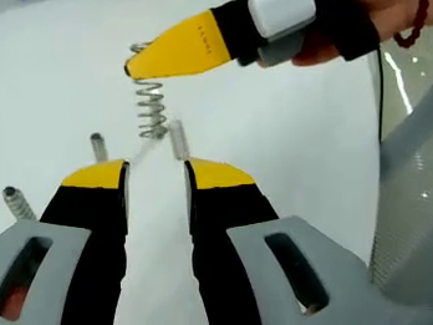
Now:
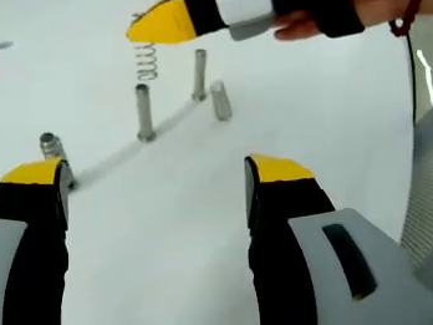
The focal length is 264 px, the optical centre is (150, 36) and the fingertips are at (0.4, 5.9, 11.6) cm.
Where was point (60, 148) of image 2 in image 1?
[23, 201]
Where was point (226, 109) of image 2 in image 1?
[184, 150]
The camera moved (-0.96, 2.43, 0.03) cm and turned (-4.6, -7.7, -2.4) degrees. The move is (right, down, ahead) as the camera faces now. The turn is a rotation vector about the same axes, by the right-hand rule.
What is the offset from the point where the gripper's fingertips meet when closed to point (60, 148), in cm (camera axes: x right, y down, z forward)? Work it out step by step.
Match in image 1: (23, 201)
Lens distortion: too large to triangulate
Depth ~ 16.5 cm
Right of the camera ~ -6.3 cm
Down from the camera ~ 7.8 cm
Offset = (right, down, depth) - fingertips = (-6.3, 7.8, 16.5) - (0.4, 5.9, 11.6) = (-6.7, 1.9, 4.9) cm
Between the fingers? no
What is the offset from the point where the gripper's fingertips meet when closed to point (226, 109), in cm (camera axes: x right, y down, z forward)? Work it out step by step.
Match in image 1: (184, 150)
Lens distortion: too large to triangulate
Depth ~ 25.3 cm
Right of the camera ~ 7.7 cm
Down from the camera ~ 7.4 cm
Offset = (right, down, depth) - fingertips = (7.7, 7.4, 25.3) - (0.4, 5.9, 11.6) = (7.3, 1.5, 13.7) cm
Between the fingers? no
